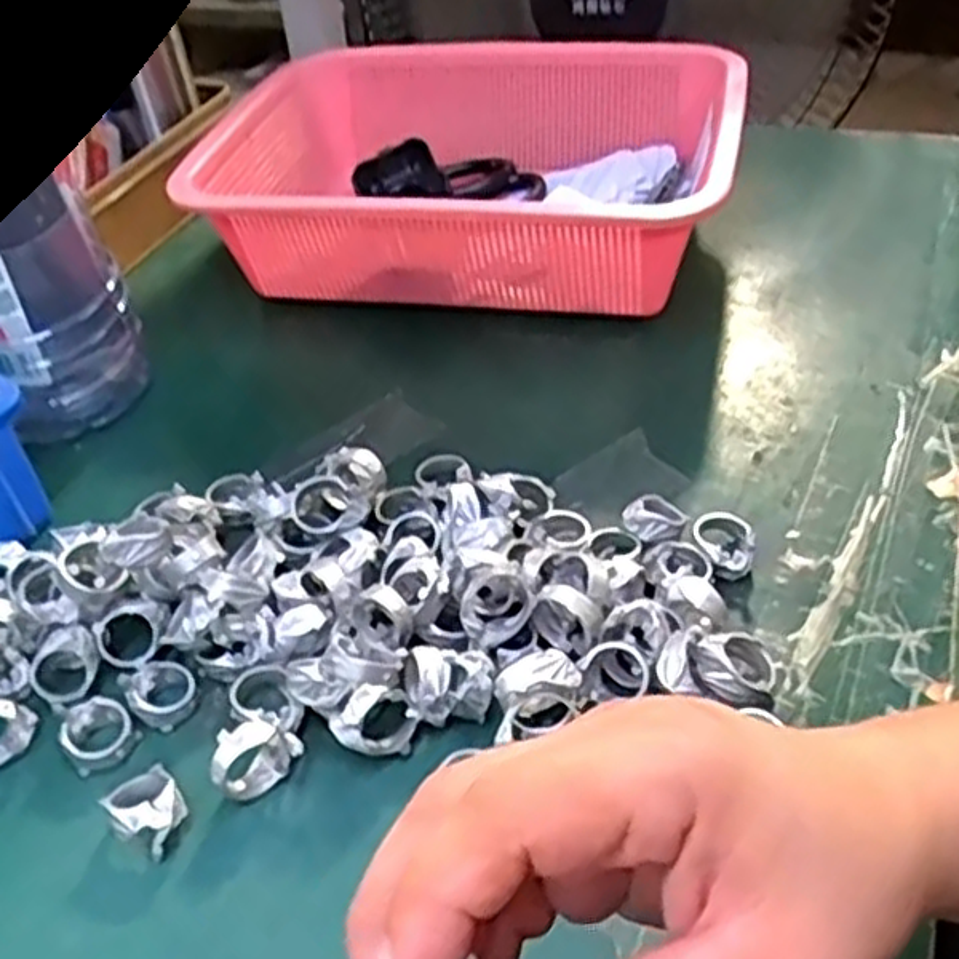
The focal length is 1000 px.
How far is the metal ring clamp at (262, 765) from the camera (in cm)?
34.9
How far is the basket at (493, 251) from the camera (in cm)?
59.5
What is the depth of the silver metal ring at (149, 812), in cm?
34.0
